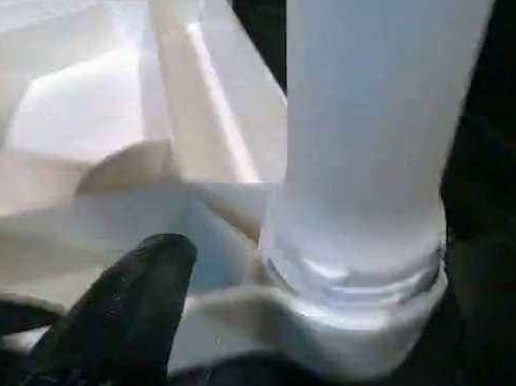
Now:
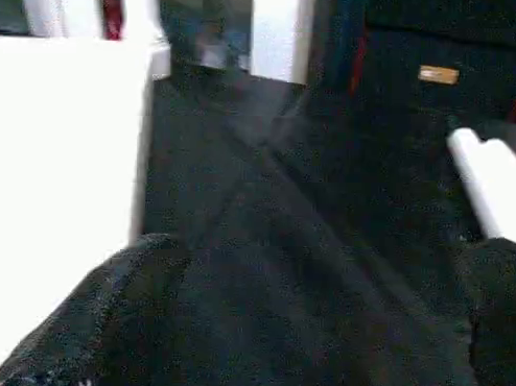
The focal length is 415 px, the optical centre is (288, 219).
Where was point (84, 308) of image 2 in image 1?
on the gripper
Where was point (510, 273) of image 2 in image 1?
on the gripper
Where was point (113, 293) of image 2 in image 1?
on the gripper
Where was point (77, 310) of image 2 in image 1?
on the gripper
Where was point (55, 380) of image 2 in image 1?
on the gripper
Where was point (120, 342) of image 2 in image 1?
on the gripper
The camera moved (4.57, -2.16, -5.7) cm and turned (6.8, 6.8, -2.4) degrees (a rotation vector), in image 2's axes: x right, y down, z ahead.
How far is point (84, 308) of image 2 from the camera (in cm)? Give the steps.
In image 1: it moves with the camera, so can't triangulate
Depth ≈ 7.2 cm
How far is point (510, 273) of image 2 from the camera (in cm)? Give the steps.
In image 1: it moves with the camera, so can't triangulate
Depth ≈ 8.1 cm
